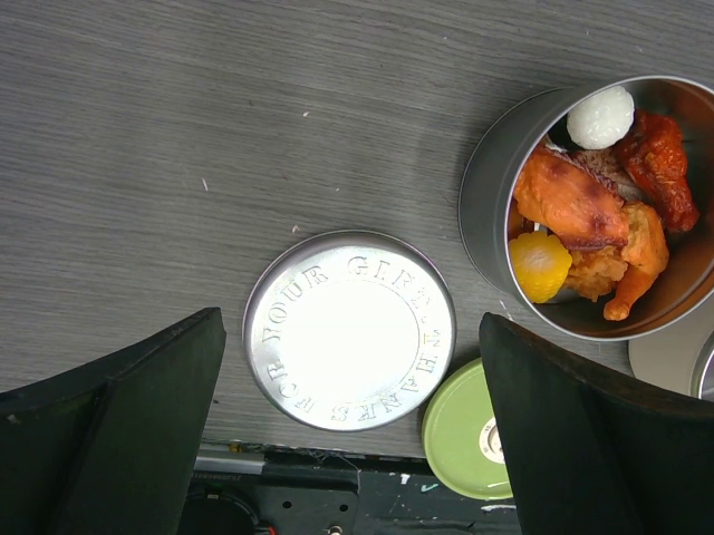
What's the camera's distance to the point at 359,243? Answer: Maybe 254 mm.
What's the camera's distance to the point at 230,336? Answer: Maybe 272 mm.
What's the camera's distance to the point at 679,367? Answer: Maybe 261 mm.
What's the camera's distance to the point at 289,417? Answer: Maybe 293 mm.
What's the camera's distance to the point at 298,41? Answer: Maybe 232 mm.
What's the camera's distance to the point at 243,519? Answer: Maybe 285 mm.
